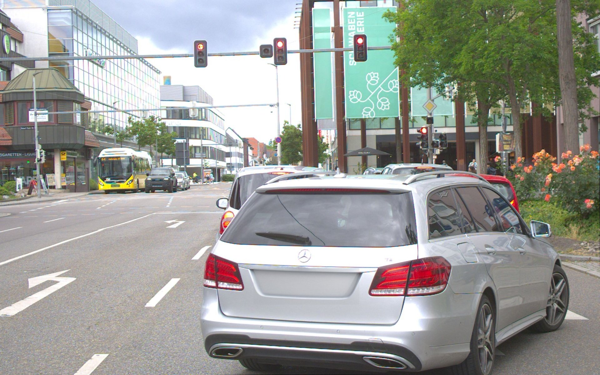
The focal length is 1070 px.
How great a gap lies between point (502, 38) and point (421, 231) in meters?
22.0

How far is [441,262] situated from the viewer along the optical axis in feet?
21.9

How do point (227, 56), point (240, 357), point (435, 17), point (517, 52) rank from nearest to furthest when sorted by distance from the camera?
point (240, 357)
point (517, 52)
point (435, 17)
point (227, 56)

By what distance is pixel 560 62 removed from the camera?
28.3 m

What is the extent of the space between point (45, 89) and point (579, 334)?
64.6 metres

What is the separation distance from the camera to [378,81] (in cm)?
7129

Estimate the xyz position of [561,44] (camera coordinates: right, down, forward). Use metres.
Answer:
(6.69, -3.51, 27.18)

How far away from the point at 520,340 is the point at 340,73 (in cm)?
6352

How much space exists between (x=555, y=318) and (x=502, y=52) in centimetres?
1847

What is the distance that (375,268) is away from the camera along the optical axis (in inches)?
258

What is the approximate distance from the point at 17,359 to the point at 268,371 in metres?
2.42

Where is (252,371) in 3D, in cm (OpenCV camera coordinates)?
(-33, 136, 780)

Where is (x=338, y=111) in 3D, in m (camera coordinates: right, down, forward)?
(2.67, -4.78, 71.27)

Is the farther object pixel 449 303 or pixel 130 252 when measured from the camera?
pixel 130 252

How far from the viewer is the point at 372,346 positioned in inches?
253

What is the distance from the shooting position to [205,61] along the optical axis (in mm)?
41082

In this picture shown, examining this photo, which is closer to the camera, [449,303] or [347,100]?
[449,303]

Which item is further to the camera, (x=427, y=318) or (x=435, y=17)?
(x=435, y=17)

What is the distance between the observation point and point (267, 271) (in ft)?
22.5

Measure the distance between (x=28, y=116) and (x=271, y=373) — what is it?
73.9 metres

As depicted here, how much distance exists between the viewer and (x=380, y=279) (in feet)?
21.3

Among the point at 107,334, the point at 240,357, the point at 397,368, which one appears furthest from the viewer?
the point at 107,334

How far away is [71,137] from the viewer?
78.9 meters
